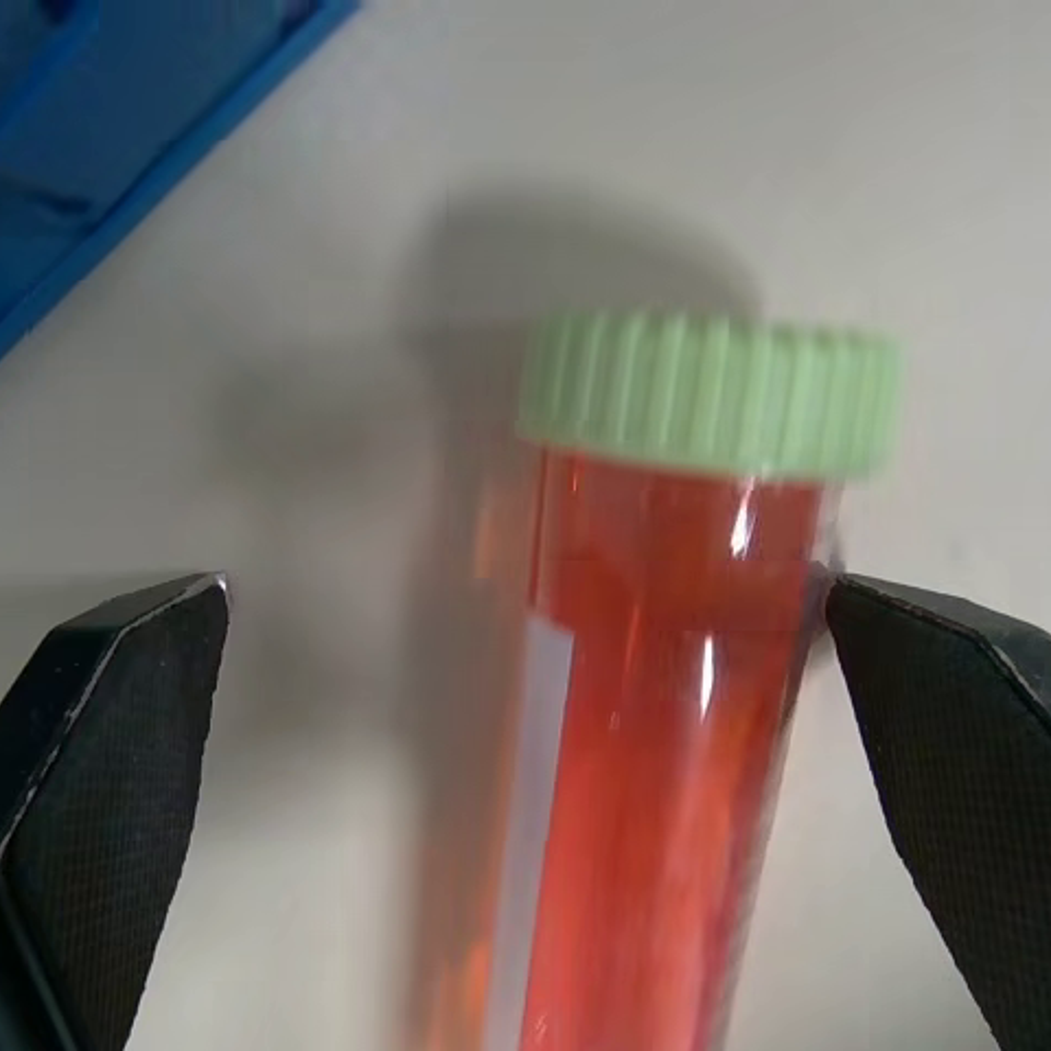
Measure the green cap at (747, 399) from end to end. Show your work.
Real span ≈ 4.0 cm
Opposite edges: (525, 377), (893, 414)
Apparent span = sqrt((893 - 525)^2 + (414 - 377)^2) = 370 px
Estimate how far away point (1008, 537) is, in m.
0.100
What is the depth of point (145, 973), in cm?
7.5
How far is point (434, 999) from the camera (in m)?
0.121
